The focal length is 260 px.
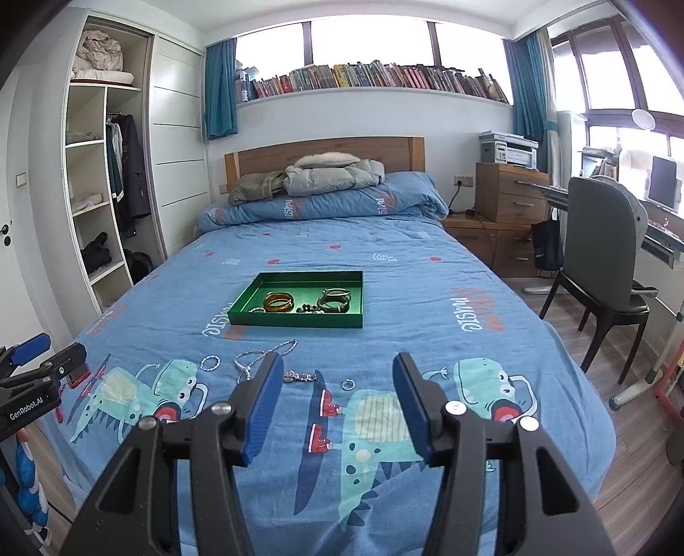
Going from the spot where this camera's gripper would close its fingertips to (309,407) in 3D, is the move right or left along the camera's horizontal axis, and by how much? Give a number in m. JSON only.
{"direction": "left", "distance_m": 0.044}

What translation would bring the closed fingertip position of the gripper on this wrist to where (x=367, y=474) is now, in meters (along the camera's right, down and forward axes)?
(0.034, 0.195, 0.135)

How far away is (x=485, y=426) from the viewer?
6.8 centimetres

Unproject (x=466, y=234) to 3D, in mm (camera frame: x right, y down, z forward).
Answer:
(874, -365, 1624)

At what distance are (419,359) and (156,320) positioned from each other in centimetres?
66.9

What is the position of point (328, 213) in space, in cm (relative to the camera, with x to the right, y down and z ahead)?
(-5.8, -43.3, 148.4)

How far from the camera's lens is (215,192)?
2.013 meters

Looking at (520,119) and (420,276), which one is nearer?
(420,276)

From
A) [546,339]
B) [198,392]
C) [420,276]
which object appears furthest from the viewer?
[420,276]

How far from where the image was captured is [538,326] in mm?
477

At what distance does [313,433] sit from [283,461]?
6.1cm

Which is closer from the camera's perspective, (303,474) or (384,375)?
(303,474)

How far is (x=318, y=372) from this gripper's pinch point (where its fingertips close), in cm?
31.7

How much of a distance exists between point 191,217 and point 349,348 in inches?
73.53

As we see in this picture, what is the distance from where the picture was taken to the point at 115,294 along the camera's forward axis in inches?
49.96

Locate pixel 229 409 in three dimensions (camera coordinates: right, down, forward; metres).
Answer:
(-0.036, 0.040, 0.074)

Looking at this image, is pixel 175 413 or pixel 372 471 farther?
pixel 175 413

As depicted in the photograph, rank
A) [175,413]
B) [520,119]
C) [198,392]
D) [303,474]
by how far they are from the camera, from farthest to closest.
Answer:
[520,119] > [198,392] > [175,413] > [303,474]

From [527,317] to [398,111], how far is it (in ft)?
5.922

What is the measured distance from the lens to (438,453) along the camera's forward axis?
6.2 centimetres

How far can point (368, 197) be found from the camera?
4.829 ft

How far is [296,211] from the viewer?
4.890 feet

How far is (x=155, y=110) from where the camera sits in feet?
3.696

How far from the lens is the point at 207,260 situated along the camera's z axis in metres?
1.008

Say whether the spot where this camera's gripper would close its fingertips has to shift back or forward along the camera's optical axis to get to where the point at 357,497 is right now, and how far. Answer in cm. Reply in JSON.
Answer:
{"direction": "forward", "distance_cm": 10.8}

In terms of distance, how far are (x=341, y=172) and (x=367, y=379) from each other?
1.355 metres

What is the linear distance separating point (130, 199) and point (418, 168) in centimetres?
199.3
